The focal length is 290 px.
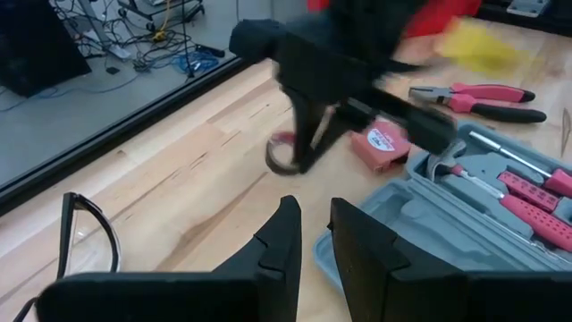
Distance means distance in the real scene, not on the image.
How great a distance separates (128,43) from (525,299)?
287.4cm

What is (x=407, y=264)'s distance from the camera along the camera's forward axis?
6.0 centimetres

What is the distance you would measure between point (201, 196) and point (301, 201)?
10.7cm

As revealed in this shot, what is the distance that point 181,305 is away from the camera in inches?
1.39

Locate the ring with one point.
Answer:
[284,158]

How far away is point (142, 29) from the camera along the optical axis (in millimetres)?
2481

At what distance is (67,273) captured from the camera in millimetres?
257

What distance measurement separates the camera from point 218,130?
38.1cm

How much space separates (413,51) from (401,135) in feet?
0.81

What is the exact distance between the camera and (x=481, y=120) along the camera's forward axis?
0.36 meters

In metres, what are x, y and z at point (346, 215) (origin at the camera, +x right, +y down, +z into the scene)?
(0.018, 0.016, 0.090)

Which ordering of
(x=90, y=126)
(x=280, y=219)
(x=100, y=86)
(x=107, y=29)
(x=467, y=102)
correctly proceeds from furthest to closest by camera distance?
(x=107, y=29), (x=100, y=86), (x=90, y=126), (x=467, y=102), (x=280, y=219)

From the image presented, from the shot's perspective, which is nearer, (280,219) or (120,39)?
(280,219)

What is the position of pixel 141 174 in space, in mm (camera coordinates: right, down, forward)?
(-171, 12, 336)

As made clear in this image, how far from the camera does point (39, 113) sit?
1780 millimetres

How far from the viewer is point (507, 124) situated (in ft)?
1.17

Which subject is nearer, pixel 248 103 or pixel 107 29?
pixel 248 103

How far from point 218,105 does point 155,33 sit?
2451mm
